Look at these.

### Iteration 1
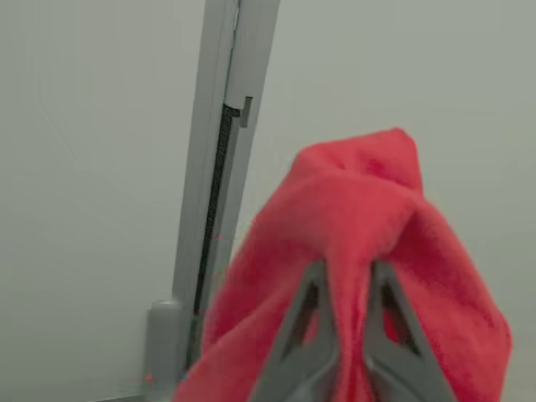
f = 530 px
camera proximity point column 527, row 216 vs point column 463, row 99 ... Point column 463, row 99
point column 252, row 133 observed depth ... 24in
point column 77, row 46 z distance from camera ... 20in

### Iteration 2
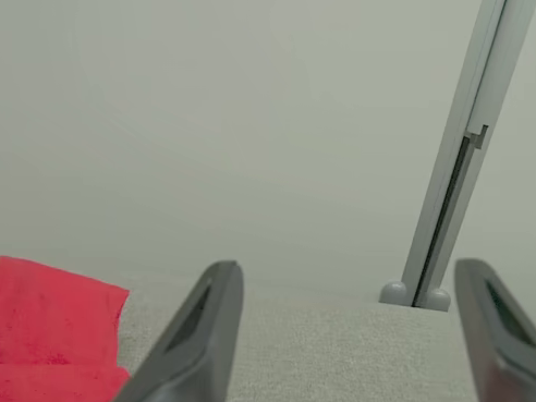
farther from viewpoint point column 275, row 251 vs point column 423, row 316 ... Point column 275, row 251
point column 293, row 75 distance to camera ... 28in
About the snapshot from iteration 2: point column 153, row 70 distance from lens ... 28in
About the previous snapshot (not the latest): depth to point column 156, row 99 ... 22in
